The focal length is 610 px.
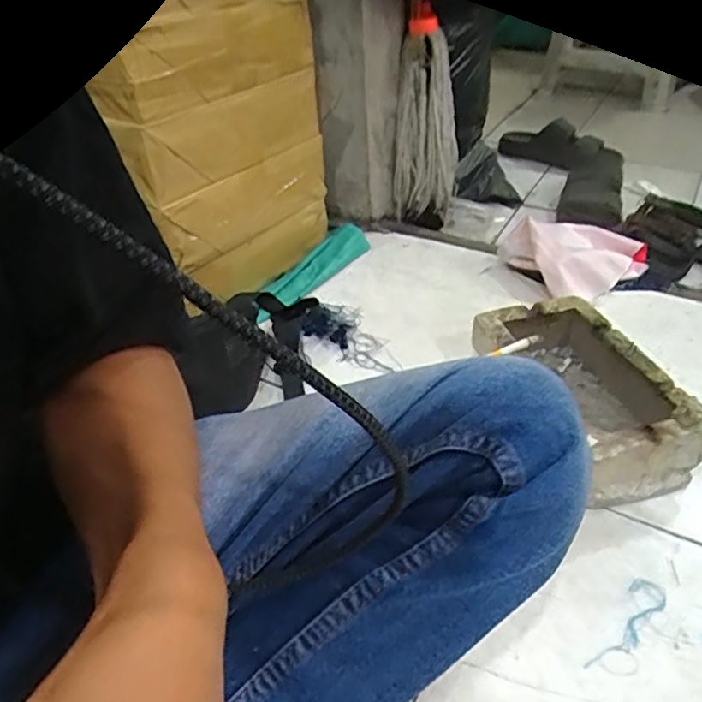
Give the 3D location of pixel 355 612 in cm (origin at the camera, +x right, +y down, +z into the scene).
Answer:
(0.2, 12.6, 29.3)

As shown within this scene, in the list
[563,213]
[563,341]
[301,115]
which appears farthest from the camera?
[563,213]

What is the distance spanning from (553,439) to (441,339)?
1.421 feet

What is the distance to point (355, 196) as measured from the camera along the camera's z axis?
37.65 inches

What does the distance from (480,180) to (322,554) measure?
0.991 metres

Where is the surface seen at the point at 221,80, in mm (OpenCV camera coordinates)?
(-147, -306, 690)

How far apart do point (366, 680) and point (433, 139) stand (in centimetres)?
81.9

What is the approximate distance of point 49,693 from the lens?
6.19 inches

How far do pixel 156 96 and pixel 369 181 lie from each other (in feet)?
1.344

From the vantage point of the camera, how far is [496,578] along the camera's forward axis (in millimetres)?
304

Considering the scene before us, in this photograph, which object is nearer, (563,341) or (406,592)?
(406,592)

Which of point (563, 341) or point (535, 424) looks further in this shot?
point (563, 341)

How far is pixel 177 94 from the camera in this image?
61.6cm

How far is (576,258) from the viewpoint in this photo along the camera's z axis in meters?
0.827

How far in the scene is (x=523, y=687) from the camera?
431 mm

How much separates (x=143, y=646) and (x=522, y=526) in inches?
7.76

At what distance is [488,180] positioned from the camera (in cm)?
115.0

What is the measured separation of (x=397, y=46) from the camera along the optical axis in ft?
2.833

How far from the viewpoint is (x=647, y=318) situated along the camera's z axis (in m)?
0.760

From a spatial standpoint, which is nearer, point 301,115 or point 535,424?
point 535,424

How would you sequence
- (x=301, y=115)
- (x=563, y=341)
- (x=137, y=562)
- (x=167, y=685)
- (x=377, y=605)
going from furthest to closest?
(x=301, y=115)
(x=563, y=341)
(x=377, y=605)
(x=137, y=562)
(x=167, y=685)

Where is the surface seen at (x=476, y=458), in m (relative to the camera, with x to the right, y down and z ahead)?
(0.061, 0.052, 0.298)

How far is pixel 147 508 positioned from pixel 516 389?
190mm
